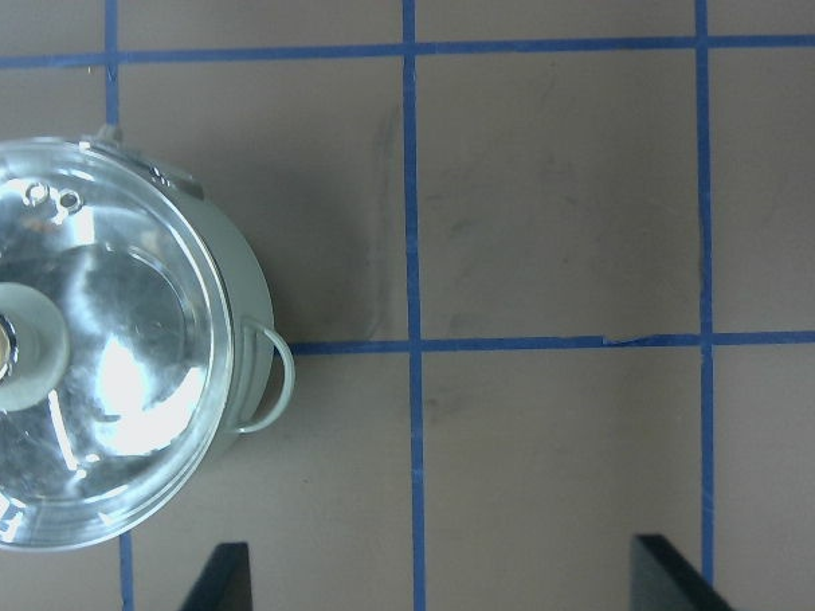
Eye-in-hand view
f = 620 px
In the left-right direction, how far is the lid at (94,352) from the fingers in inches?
7.5 inches left
